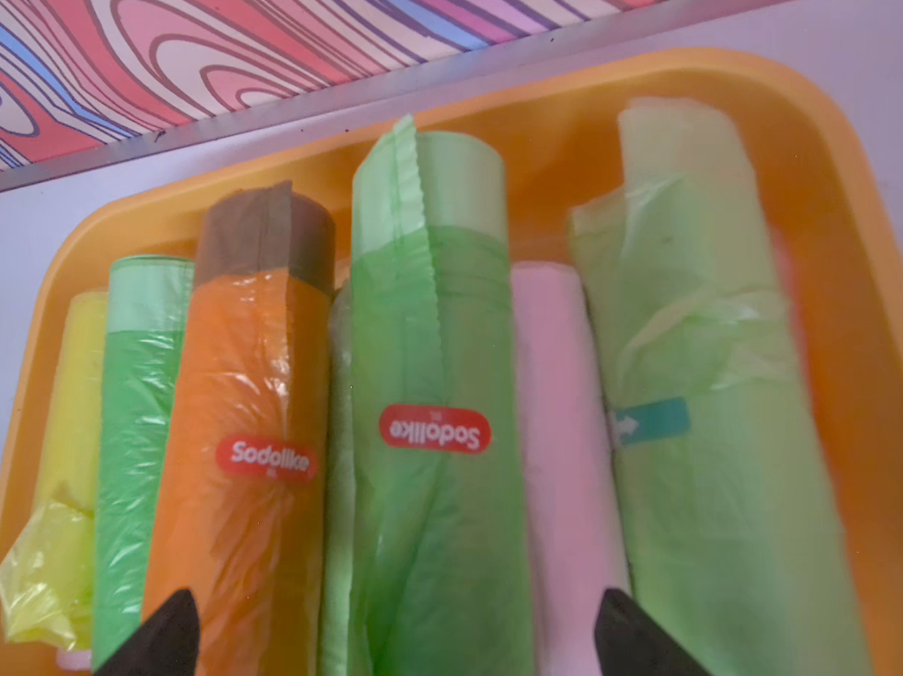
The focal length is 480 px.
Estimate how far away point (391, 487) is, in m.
0.11
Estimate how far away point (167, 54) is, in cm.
33.9
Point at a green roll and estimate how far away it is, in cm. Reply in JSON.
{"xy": [740, 571], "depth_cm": 11.5}
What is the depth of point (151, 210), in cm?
25.5
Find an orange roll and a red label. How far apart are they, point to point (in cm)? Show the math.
Orange roll: at (239, 512), depth ~ 12.7 cm
Red label: at (444, 428), depth ~ 11.1 cm
Gap across the image ~ 5.7 cm
Depth gap = 12.7 - 11.1 = 1.6 cm
Straight-line distance = sqrt(gap across the image**2 + depth gap**2) = sqrt(5.7**2 + 1.6**2) = 5.9 cm
